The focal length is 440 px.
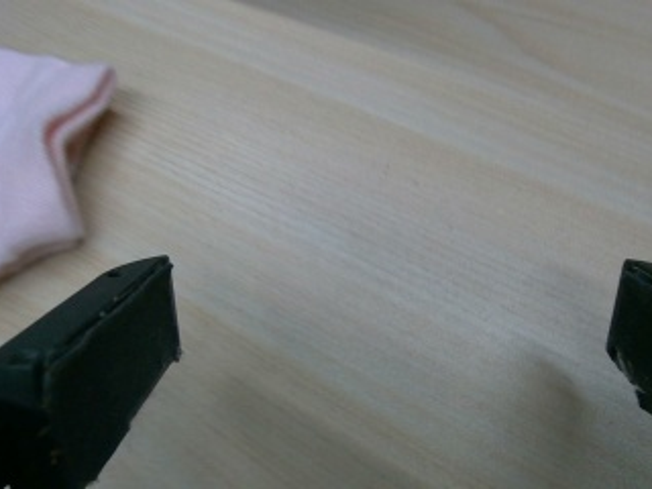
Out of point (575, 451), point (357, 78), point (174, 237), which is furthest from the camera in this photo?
point (357, 78)

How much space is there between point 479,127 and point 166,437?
0.123m

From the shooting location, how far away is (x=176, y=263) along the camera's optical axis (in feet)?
0.412

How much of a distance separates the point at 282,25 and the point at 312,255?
0.314 feet

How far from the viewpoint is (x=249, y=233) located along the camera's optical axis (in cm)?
12.5

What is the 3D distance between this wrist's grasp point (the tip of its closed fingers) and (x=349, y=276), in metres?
0.011

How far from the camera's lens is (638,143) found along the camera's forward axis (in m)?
0.133

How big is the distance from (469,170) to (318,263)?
53mm

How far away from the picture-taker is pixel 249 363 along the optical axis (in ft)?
0.359

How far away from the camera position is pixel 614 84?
0.145 meters

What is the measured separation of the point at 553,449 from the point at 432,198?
0.229 feet

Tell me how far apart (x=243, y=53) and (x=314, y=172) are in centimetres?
5.9

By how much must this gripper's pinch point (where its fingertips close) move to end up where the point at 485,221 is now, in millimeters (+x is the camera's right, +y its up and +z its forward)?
(29, 13, 10)

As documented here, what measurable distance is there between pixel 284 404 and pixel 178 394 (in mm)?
26

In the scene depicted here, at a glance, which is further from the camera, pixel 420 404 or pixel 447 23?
pixel 447 23

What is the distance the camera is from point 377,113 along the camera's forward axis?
0.142 metres

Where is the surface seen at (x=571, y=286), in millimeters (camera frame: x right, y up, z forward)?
(64, -11, 111)

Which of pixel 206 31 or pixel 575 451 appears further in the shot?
pixel 206 31

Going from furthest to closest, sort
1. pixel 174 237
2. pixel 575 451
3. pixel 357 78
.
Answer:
pixel 357 78 > pixel 174 237 > pixel 575 451

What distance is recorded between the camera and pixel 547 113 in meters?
0.138

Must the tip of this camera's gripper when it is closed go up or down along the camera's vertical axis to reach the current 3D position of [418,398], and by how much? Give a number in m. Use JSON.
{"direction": "down", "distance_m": 0.030}

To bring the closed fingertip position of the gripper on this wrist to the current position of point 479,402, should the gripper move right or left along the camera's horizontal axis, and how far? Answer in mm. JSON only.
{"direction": "right", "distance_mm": 20}

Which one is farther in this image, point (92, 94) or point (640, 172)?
point (92, 94)

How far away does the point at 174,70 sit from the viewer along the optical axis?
15.7cm

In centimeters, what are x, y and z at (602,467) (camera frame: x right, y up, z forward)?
(6.2, -5.1, 9.6)

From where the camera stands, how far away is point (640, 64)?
0.148 m

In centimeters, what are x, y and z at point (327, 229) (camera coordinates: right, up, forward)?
(0.0, 0.4, 12.4)
